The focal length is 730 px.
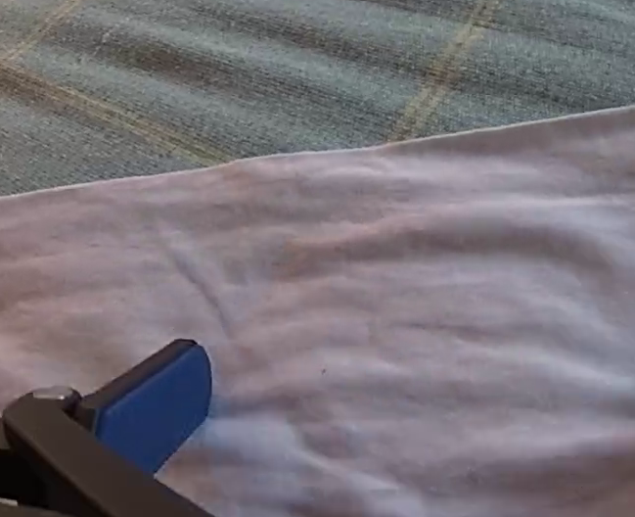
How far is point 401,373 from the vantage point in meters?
0.15

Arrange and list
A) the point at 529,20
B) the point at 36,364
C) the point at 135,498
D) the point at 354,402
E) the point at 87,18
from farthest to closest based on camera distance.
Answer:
the point at 87,18 → the point at 529,20 → the point at 36,364 → the point at 354,402 → the point at 135,498

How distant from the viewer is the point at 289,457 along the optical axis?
0.15m

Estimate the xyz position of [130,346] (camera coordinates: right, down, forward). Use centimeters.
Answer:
(-4.5, 2.1, 17.0)

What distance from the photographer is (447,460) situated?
0.456 feet

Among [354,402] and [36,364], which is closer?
[354,402]

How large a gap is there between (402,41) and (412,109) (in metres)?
0.03

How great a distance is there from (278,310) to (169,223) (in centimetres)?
4.3

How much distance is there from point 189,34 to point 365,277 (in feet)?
0.41

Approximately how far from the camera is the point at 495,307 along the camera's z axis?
15.7cm

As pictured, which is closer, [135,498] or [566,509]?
[135,498]

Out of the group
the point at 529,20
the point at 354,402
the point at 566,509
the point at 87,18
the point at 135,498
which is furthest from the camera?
the point at 87,18

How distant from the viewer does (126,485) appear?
80 mm

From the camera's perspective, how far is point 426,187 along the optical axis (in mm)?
181

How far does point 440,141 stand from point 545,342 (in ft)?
0.22

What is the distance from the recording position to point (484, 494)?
134mm

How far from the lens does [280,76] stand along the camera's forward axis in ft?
0.72

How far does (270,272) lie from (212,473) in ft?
0.17

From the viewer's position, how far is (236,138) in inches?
8.13

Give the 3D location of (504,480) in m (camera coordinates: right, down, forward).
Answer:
(0.035, 0.044, 0.134)

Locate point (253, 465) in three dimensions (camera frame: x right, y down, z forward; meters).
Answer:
(-0.014, 0.043, 0.147)

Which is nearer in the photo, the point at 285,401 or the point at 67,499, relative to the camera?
the point at 67,499

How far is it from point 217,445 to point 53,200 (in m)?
0.09
